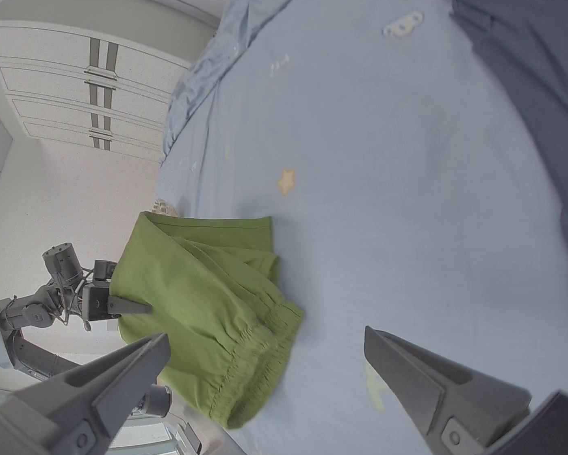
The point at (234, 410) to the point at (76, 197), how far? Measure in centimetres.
336.8 cm

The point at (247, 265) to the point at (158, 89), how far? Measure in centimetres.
161.3 cm

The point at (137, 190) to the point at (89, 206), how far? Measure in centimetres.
79.1 cm

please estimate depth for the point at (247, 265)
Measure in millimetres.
223 mm

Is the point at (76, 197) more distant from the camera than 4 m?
No

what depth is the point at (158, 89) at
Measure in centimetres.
116.4 cm

